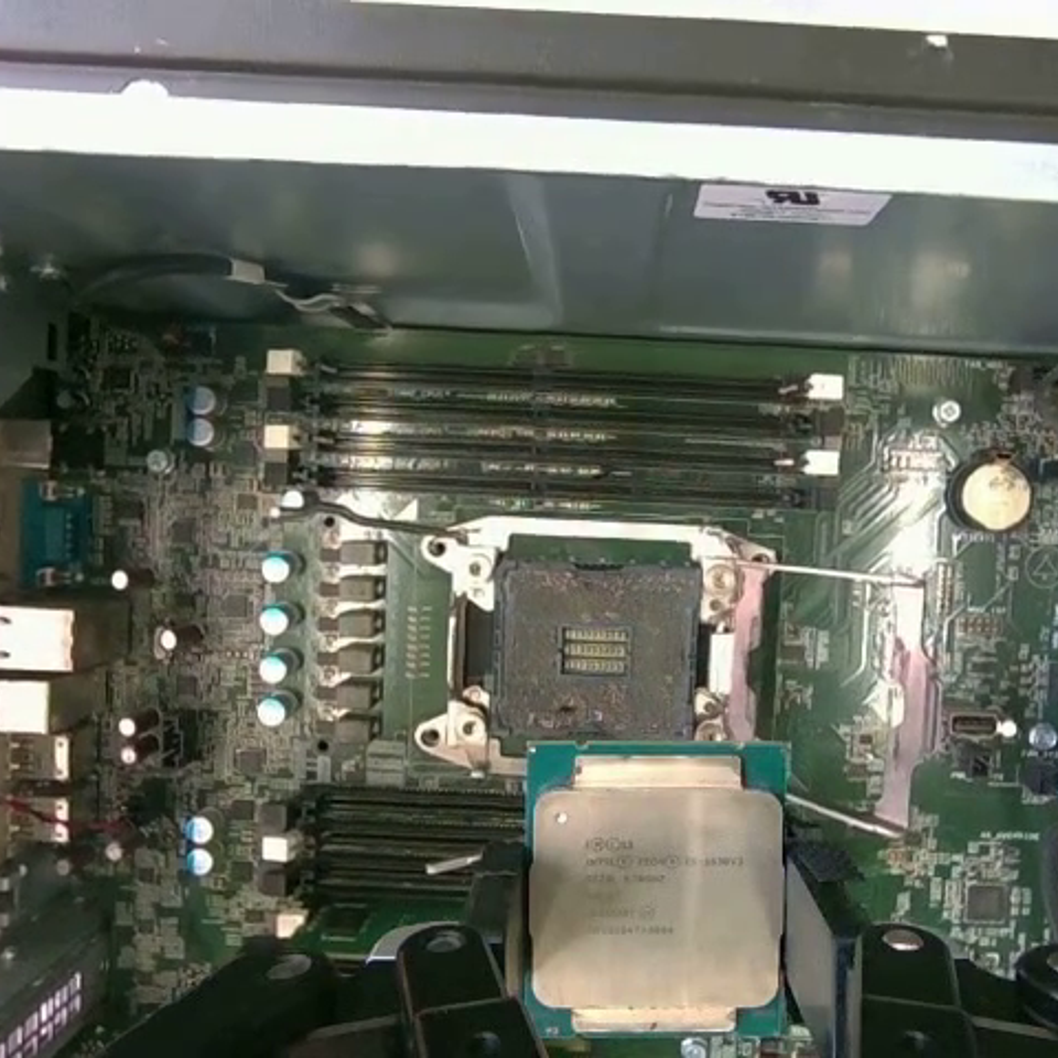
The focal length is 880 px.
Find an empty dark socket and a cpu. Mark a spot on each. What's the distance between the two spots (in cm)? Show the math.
Empty dark socket: pixel (596, 651), depth ~ 25.6 cm
Cpu: pixel (657, 893), depth ~ 14.9 cm
Gap in the image plane ~ 3.0 cm
Depth gap = 25.6 - 14.9 = 10.7 cm
Total distance = sqrt(gap in the image plane**2 + depth gap**2) = sqrt(3.0**2 + 10.7**2) = 11.1 cm
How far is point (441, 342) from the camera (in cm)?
25.4
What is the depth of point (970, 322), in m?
0.219
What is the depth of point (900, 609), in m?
0.259
